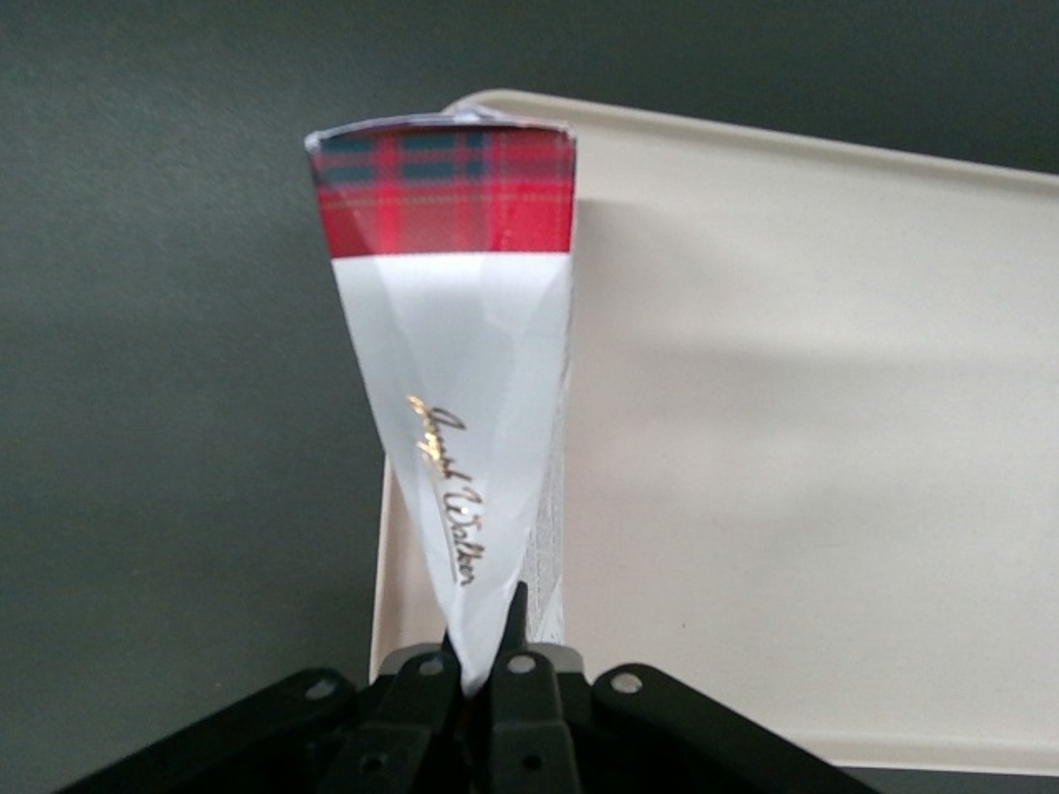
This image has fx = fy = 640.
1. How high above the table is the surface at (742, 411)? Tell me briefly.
Its height is 0.0 cm.
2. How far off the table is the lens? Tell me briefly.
It's 25.1 cm up.
